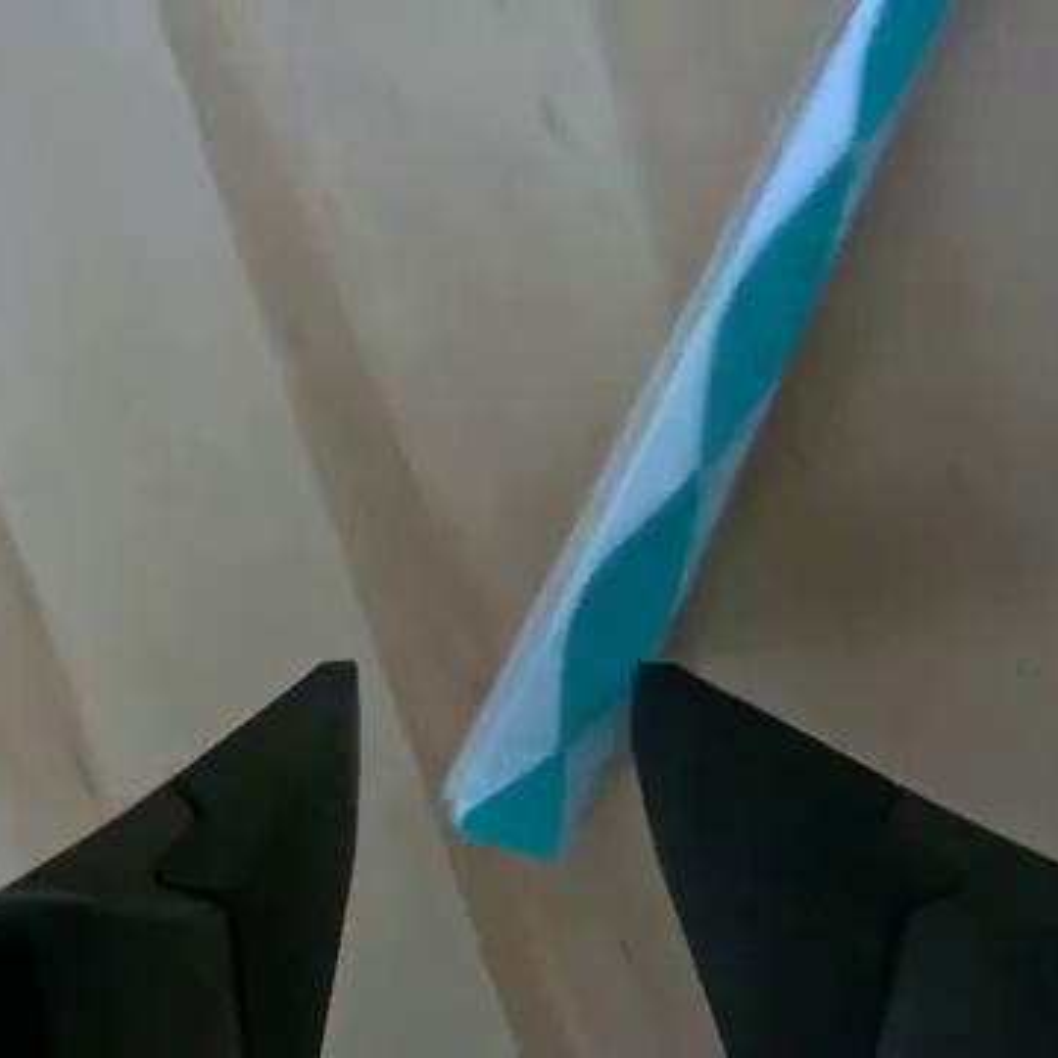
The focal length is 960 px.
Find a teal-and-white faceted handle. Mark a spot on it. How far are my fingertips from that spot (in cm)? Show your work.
Where the fingertips would meet: pixel (502, 704), depth ≈ 11.0 cm
Teal-and-white faceted handle: pixel (730, 383), depth ≈ 10.3 cm
Forward = object depth - fingertip depth = 10.3 - 11.0 = -0.7 cm
Right of the fingertips ≈ 2.4 cm
Down from the fingertips ≈ -3.6 cm
Distance = sqrt(forward^2 + right^2 + down^2) = sqrt((-0.7)^2 + 2.4^2 + (-3.6)^2) = 4.4 cm
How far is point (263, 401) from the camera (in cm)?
12.1
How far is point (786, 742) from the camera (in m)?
0.083
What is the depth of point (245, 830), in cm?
6.7
